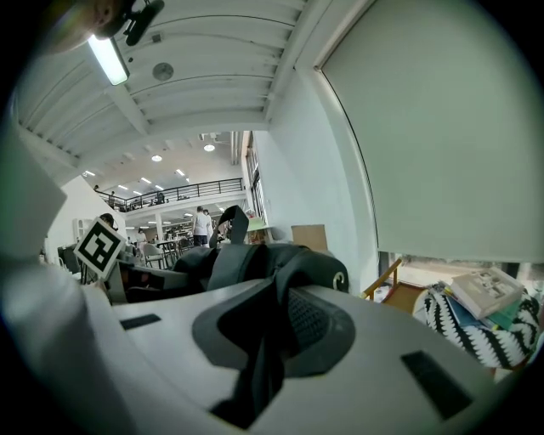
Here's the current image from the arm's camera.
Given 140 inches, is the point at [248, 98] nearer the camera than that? yes
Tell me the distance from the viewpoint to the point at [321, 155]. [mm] 957 millimeters
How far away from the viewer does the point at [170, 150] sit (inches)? 198.0 inches
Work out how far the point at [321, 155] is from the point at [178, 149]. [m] 7.421 meters
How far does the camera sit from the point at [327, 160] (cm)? 90.5 centimeters
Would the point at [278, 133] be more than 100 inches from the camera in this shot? no
